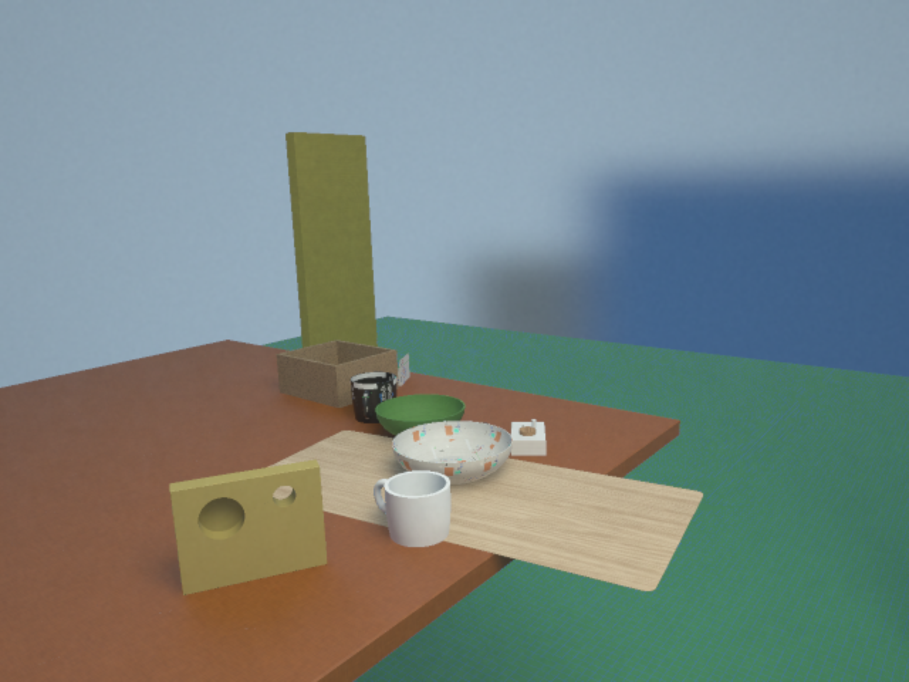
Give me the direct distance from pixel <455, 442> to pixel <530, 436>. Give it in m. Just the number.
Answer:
0.12
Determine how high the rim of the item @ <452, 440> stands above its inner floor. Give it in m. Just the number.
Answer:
0.05
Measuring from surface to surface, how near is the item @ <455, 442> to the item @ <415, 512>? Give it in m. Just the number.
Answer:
0.07
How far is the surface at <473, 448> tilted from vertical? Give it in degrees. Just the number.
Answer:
52
